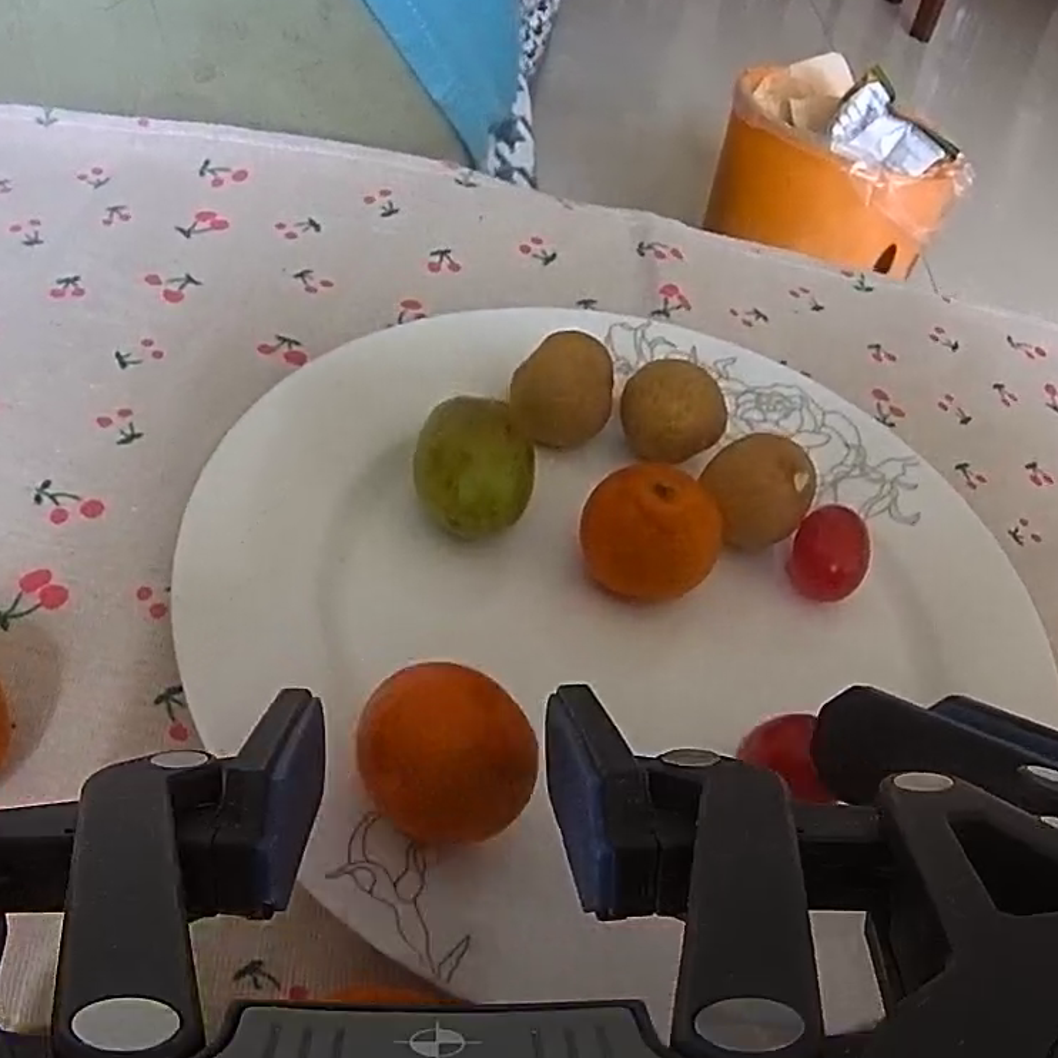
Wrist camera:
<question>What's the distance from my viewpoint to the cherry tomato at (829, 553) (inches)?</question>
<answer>Around 9.3 inches.</answer>
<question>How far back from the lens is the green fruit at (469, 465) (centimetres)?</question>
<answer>Roughly 23.2 centimetres.</answer>
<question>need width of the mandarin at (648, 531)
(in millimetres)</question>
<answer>That'd be about 33 millimetres.</answer>
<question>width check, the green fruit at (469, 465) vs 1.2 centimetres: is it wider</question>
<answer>yes</answer>
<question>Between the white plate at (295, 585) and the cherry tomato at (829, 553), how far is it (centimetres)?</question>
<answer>That's roughly 12.2 centimetres.</answer>
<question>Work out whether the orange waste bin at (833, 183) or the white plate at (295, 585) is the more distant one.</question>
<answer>The orange waste bin.</answer>
